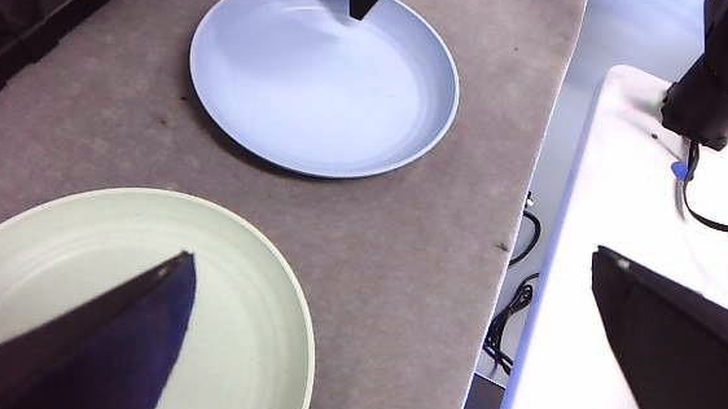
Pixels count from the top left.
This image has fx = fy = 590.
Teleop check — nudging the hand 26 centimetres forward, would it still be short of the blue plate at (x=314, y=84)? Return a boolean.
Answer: true
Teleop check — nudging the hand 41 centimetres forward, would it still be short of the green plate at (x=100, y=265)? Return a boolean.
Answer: false
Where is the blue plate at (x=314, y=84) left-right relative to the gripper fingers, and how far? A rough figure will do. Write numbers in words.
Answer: six centimetres to the left
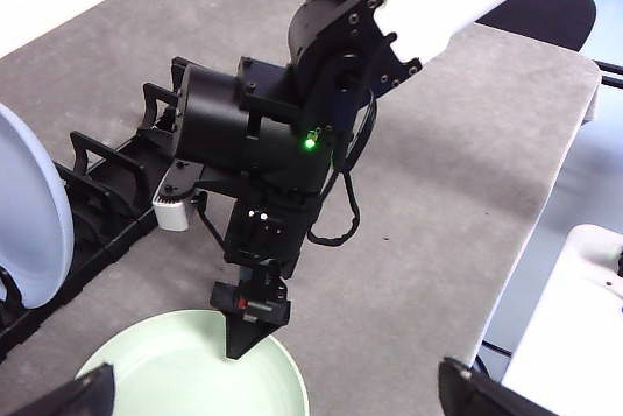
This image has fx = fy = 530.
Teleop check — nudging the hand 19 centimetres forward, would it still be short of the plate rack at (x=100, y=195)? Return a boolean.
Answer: true
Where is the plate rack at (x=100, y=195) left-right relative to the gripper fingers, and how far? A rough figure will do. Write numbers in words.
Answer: seventeen centimetres to the left
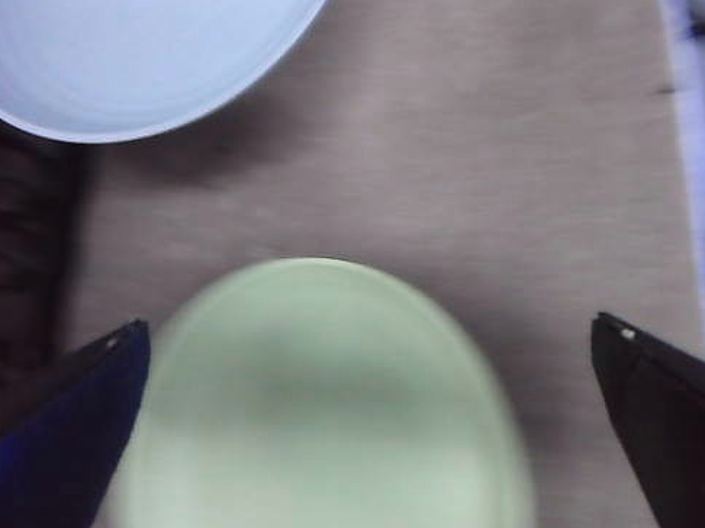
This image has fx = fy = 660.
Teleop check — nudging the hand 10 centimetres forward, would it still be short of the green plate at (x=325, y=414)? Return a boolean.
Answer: true
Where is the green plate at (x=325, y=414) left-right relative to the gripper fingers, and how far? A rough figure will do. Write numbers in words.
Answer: two centimetres to the left
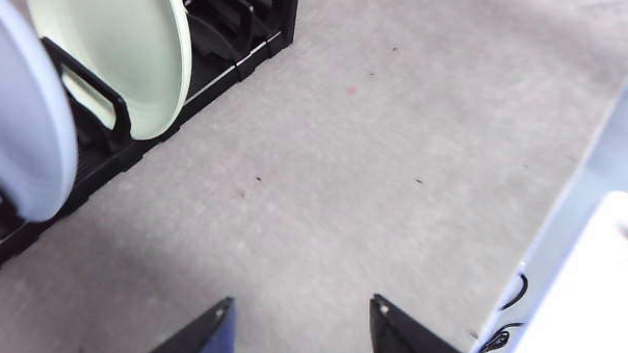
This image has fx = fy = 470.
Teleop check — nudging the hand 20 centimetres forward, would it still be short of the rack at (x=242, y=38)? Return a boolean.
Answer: true
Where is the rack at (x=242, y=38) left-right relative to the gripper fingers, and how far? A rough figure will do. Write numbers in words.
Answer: six centimetres to the left
